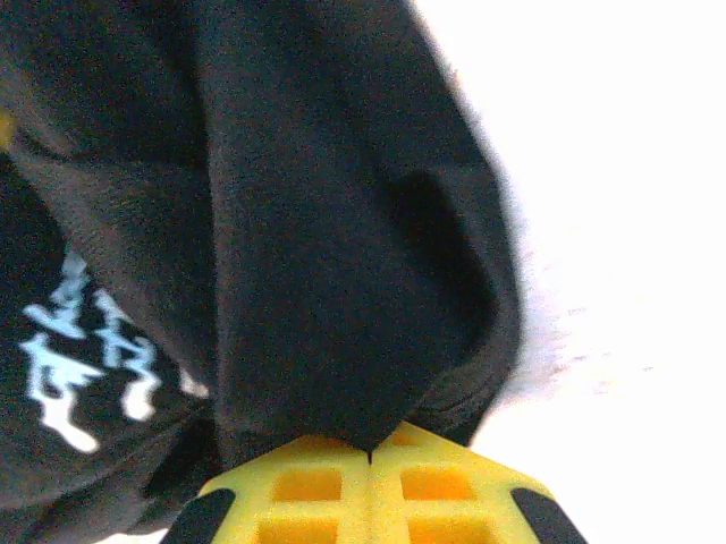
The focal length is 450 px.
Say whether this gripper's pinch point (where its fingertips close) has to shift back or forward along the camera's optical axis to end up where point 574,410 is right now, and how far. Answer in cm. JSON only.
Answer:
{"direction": "forward", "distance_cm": 2.1}

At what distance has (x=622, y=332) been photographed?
4.35 inches

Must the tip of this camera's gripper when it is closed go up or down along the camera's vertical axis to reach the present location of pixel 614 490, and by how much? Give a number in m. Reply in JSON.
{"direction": "down", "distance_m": 0.021}

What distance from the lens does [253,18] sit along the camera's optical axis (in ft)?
0.320

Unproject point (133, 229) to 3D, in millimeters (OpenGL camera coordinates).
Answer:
(-45, 9, -86)

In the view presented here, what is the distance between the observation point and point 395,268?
0.082 m

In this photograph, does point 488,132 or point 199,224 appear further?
point 488,132

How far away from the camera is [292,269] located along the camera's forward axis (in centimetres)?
7.7

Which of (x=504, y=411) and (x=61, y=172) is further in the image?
(x=504, y=411)

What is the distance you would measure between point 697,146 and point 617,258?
0.103 ft

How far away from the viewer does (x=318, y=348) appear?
0.245 ft

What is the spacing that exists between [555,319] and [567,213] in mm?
27

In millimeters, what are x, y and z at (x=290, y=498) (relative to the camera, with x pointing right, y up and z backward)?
(-12, -36, -71)

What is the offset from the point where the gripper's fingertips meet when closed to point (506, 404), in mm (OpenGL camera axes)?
(36, 1, -25)

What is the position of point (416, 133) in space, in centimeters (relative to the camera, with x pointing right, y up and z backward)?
(1.3, 3.5, -10.9)

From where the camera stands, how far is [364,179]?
9.4 centimetres

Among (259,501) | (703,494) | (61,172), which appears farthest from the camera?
(703,494)

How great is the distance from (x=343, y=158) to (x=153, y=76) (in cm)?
4.7

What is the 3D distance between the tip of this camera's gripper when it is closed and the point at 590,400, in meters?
0.060

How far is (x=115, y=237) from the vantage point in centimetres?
8.5

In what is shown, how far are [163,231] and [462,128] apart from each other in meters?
0.075

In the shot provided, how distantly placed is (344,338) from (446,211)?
37mm

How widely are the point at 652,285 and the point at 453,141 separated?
0.061m

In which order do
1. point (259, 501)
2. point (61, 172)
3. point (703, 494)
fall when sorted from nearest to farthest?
point (259, 501) → point (61, 172) → point (703, 494)

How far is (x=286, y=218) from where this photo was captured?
0.079 meters

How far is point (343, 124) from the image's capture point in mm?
100

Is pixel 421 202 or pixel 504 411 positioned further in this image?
pixel 504 411
